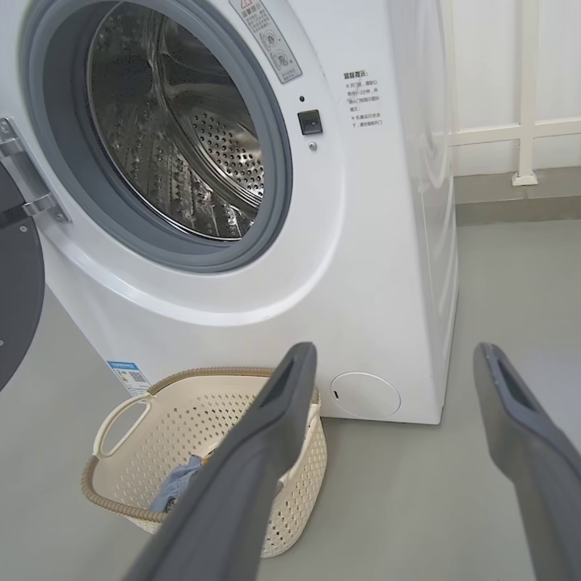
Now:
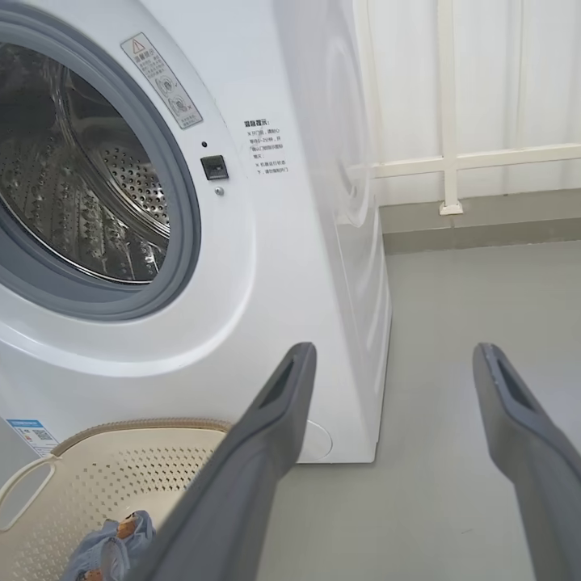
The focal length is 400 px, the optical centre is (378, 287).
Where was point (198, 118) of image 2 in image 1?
[298, 72]
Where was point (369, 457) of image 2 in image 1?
[435, 420]
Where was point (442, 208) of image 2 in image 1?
[515, 179]
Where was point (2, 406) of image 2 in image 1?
[105, 349]
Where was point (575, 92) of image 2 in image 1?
out of view
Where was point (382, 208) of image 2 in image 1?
[454, 178]
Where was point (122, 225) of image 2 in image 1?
[208, 188]
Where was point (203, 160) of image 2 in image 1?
[299, 115]
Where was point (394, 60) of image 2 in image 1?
[473, 21]
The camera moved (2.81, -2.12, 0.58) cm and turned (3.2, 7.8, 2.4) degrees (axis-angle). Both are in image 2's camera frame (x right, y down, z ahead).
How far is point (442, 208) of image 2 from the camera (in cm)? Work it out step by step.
Same point in image 1: (515, 179)
Lens distortion: small
Corrected for the turn = (515, 179) rotated by (-3.2, -7.8, -2.4) degrees = (451, 202)
Disparity in x = 451 - 442 = 9 px, too small to triangulate
Depth by eye ≈ 113.9 cm
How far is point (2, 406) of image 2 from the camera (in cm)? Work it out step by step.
Same point in image 1: (105, 349)
Lens distortion: too large to triangulate
Depth by eye ≈ 56.9 cm
